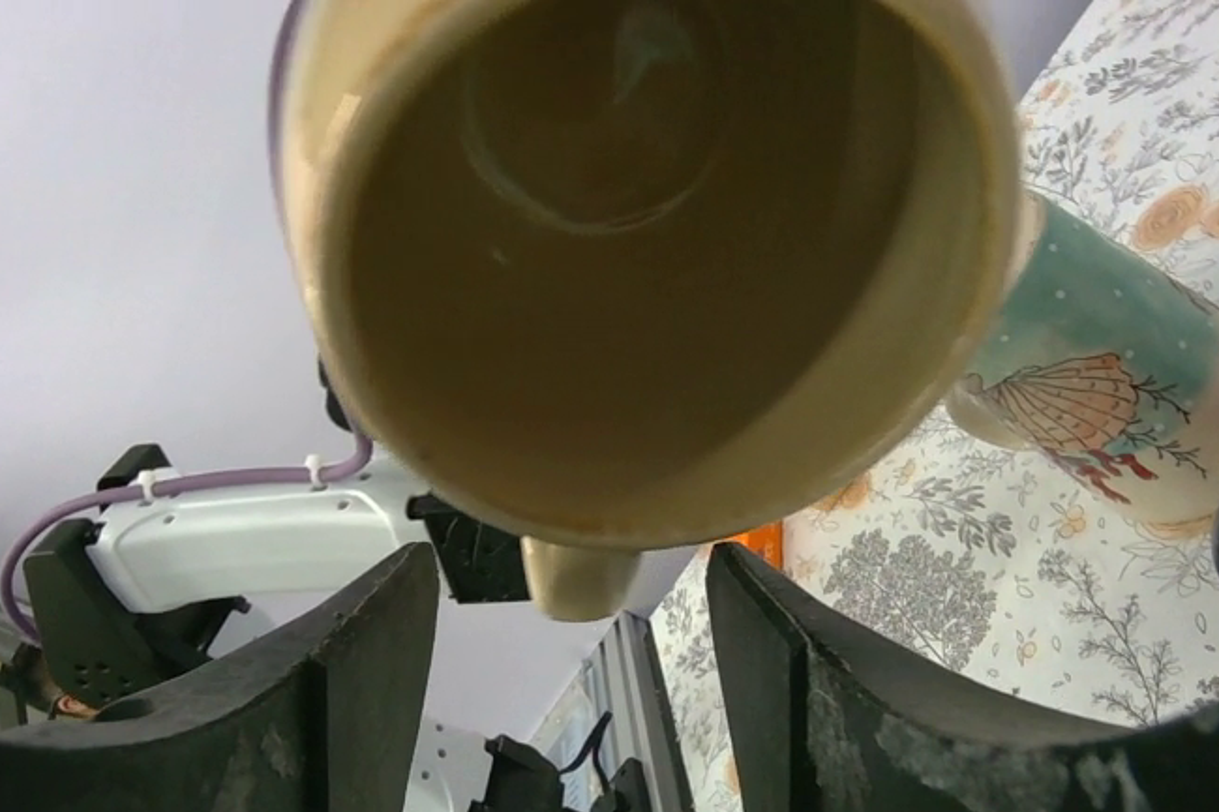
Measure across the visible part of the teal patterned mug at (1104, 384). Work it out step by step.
Actual span: about 8.6 cm
Edges: (1061, 468), (1164, 272)
Span in pixels = sqrt((1164 - 1061)^2 + (468 - 272)^2) = 221 px
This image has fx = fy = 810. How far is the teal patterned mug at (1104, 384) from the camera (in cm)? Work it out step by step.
Depth = focal length * actual span / span in pixels = 810 * 8.6 / 221 = 31.5 cm
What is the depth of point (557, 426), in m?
0.127
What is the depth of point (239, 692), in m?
0.079
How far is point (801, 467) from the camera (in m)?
0.119
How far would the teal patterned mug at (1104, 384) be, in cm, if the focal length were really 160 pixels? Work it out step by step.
Depth = focal length * actual span / span in pixels = 160 * 8.6 / 221 = 6.2 cm
